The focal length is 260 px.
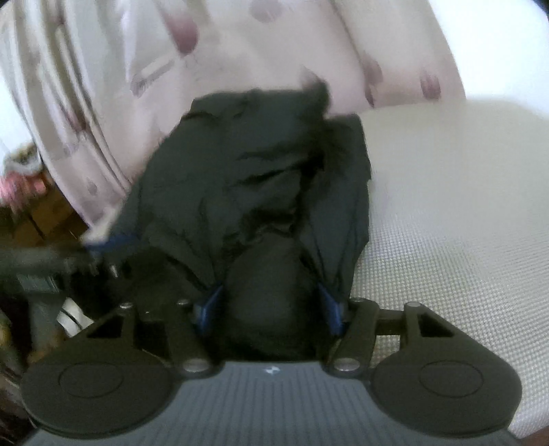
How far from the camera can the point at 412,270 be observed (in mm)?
193

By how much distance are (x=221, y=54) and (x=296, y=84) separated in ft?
0.673

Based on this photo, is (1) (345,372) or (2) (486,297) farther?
(2) (486,297)

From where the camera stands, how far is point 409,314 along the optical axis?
78 mm

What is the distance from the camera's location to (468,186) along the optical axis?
0.241 metres

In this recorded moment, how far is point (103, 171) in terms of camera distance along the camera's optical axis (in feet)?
2.680

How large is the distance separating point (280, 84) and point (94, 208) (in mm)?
1039

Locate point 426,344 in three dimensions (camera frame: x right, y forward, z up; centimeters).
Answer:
(4.6, 6.1, -3.4)

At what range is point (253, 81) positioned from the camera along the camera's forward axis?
559 mm

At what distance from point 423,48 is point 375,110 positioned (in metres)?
0.203

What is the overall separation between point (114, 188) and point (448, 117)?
118.2cm

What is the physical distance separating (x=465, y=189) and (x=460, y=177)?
2.7 centimetres

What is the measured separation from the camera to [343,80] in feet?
1.676

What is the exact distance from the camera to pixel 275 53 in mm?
500

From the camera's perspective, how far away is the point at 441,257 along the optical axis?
0.624 feet

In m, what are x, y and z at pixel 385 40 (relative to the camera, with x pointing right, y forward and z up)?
(0.233, 0.385, 0.409)

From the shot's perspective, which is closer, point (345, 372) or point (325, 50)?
point (345, 372)

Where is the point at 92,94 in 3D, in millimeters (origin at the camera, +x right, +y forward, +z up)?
(-636, 605, 479)

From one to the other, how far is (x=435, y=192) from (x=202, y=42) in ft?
1.971

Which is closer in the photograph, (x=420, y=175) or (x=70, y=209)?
(x=420, y=175)

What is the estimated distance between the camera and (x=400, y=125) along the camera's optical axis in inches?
16.23

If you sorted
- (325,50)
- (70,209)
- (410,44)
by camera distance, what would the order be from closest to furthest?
(410,44)
(325,50)
(70,209)

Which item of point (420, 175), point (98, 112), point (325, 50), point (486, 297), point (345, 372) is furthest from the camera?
point (98, 112)
